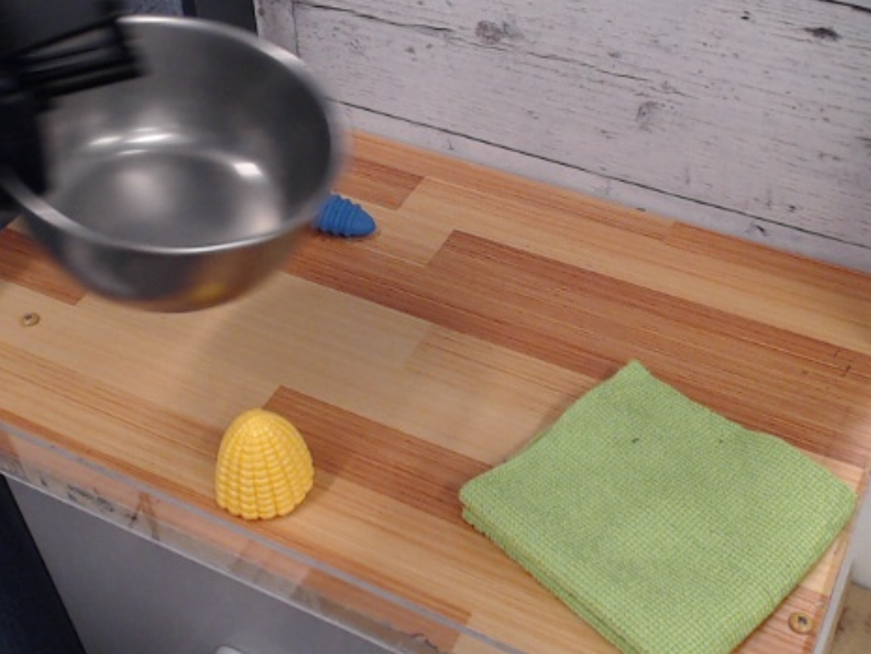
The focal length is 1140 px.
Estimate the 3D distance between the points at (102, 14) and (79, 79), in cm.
2.6
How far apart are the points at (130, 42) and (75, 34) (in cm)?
2.3
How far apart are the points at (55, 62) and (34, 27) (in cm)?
1.8
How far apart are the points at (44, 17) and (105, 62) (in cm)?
2.4
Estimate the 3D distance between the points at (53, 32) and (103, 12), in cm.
1.6
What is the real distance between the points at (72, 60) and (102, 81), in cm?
1.1
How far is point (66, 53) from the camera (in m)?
0.36
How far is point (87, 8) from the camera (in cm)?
34.1
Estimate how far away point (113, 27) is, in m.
0.35
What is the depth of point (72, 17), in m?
0.34
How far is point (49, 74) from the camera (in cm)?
35.2
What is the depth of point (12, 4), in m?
0.34
